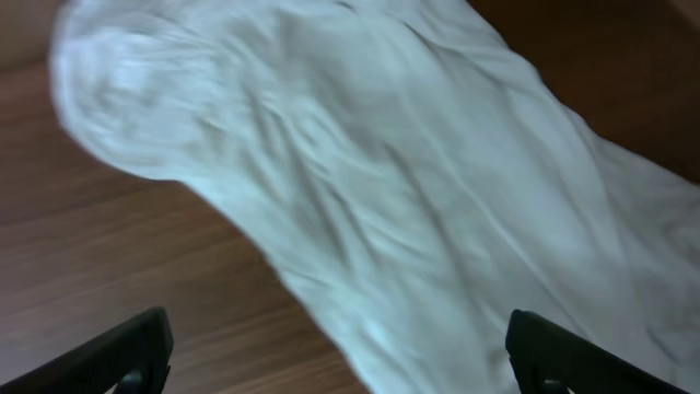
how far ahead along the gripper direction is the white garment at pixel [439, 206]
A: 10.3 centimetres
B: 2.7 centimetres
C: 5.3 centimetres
A: 10.3 centimetres
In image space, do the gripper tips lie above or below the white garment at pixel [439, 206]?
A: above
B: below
B: below
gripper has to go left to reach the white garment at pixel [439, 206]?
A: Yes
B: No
B: No
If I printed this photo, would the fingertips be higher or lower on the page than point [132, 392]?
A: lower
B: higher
B: higher
